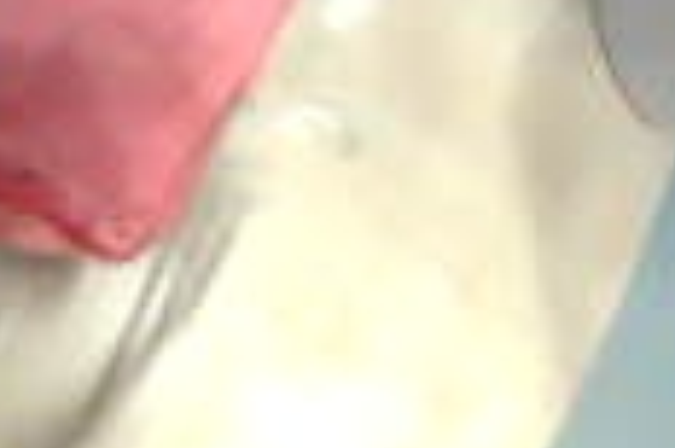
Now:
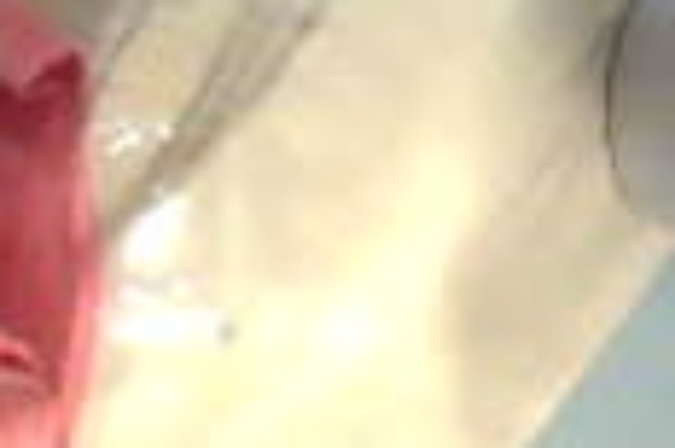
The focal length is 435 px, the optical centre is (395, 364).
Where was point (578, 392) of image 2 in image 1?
[615, 382]
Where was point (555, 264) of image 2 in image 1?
[590, 146]
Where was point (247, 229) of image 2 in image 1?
[371, 63]
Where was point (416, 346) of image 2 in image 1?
[498, 197]
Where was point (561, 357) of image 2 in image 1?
[612, 244]
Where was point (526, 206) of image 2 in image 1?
[560, 90]
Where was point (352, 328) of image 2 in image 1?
[448, 166]
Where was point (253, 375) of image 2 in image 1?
[371, 194]
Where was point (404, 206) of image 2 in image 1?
[477, 70]
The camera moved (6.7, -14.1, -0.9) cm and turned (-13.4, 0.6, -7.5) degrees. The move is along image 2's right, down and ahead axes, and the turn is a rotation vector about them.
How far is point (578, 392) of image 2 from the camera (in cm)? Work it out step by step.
Match in image 1: (615, 382)
Lens distortion: too large to triangulate
Estimated depth ≈ 75.3 cm
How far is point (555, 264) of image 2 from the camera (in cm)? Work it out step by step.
Match in image 1: (590, 146)
Lens distortion: too large to triangulate
Estimated depth ≈ 25.2 cm
